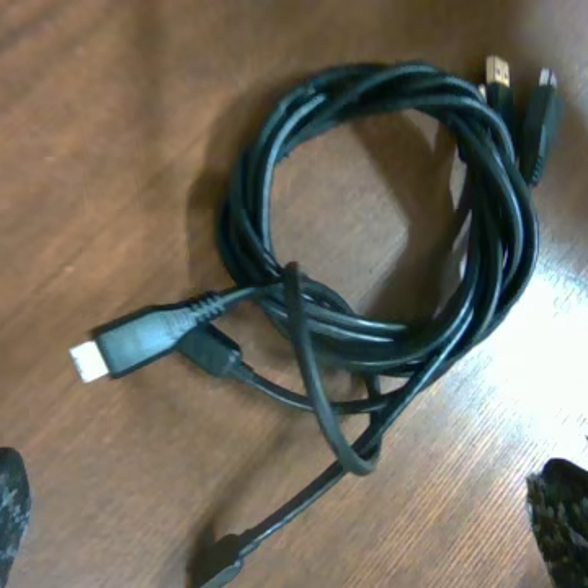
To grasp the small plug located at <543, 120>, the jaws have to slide right.
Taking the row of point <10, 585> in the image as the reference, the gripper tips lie above it.
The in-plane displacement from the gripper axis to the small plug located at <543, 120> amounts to 10.9 centimetres right and 4.0 centimetres up.
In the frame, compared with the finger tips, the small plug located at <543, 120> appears higher.
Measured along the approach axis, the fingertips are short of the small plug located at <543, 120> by 16.7 centimetres.
